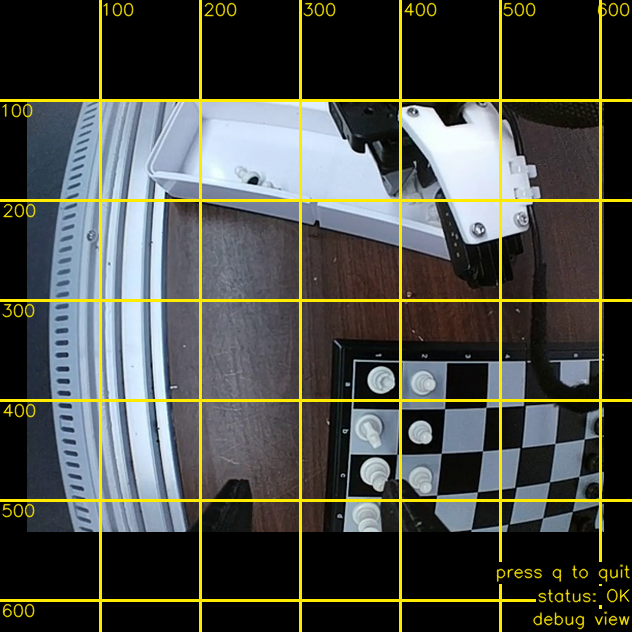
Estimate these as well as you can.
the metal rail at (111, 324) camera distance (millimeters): 257
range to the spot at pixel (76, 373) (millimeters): 253
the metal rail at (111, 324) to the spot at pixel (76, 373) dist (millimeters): 58
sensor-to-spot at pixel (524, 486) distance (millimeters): 210
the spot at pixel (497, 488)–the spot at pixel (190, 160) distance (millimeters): 358
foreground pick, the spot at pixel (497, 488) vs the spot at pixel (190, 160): spot at pixel (497, 488)
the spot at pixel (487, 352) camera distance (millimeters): 224
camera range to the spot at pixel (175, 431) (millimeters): 246
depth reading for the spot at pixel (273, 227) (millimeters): 259
